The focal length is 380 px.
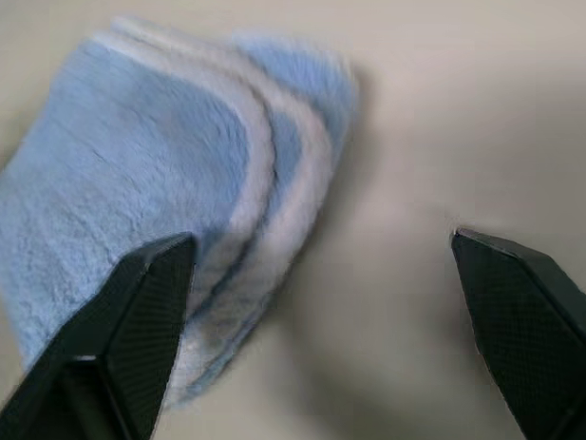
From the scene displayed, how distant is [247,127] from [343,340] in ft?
0.21

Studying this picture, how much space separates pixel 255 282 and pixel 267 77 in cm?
6.5

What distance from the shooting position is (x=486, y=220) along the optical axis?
0.09m

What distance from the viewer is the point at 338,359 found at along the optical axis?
9.6 cm

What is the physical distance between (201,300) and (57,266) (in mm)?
59

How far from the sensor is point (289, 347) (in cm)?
9.9

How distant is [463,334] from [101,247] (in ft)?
0.35

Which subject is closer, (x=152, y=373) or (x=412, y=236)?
(x=152, y=373)

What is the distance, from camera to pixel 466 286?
87 millimetres

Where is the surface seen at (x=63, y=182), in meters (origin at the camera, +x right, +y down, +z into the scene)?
(-0.093, -0.015, 0.149)

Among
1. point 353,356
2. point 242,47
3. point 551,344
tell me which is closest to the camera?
point 551,344

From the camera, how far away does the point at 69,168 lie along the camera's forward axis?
0.15 meters

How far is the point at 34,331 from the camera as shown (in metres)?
0.12

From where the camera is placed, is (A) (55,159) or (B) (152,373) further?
(A) (55,159)

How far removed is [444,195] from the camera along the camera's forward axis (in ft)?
0.33

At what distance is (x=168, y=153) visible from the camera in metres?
0.12

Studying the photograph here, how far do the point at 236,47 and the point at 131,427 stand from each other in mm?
121

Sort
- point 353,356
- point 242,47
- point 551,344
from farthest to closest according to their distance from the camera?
point 242,47
point 353,356
point 551,344

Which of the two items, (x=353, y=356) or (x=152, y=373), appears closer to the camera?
(x=152, y=373)

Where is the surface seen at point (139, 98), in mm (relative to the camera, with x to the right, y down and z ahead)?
(-60, -48, 145)

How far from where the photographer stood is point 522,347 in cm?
7.1

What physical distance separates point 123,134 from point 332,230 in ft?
0.30

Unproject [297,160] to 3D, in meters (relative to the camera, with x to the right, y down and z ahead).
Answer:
(0.001, -0.016, 0.103)
